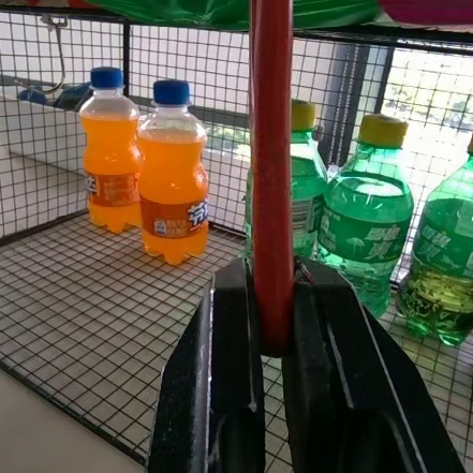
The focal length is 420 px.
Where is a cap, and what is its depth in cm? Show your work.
Position in the image: (383, 131)
Edge pixels: (360, 125), (404, 137)
Apparent size = √((404 − 360)² + (137 − 125)²) = 46 px
Physical size ≈ 2.9 cm
Distance from the camera = focal length × physical size ÷ apparent size = 420 × 2.9 ÷ 46 = 26.5 cm
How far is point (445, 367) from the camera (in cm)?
30.1
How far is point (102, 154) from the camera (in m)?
0.41
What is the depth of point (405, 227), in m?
0.29
